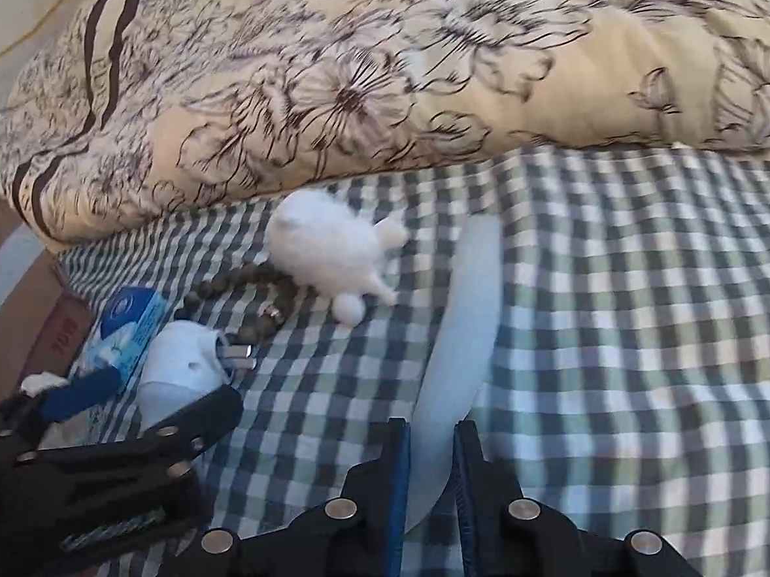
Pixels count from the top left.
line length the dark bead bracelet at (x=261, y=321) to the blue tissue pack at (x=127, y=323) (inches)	4.2
